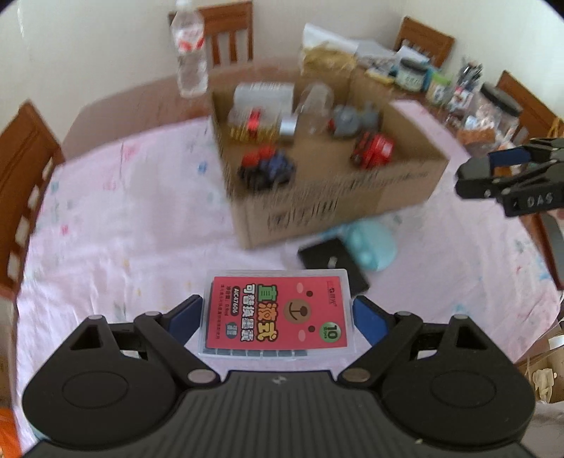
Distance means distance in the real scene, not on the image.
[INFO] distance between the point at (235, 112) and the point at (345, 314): 0.291m
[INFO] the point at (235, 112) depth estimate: 0.318m
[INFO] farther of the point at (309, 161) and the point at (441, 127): the point at (441, 127)
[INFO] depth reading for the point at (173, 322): 0.105m
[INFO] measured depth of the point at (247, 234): 0.241m
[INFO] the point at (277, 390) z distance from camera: 0.055m
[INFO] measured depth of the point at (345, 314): 0.136m
